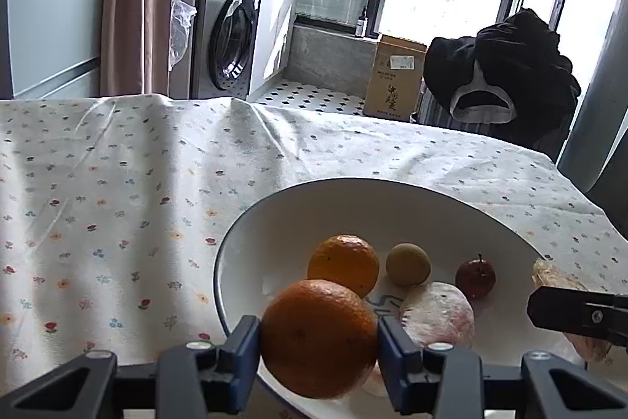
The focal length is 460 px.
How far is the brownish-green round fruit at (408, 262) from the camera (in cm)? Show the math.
Real size ≈ 2.8 cm
Edges: (408, 243), (408, 288)
Size in the image = 288 - 243 = 45 px
Distance from the camera = focal length × real size / size in the image = 460 × 2.8 / 45 = 28.6 cm
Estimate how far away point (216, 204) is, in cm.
32.0
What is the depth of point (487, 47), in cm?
110.1
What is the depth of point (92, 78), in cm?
101.9
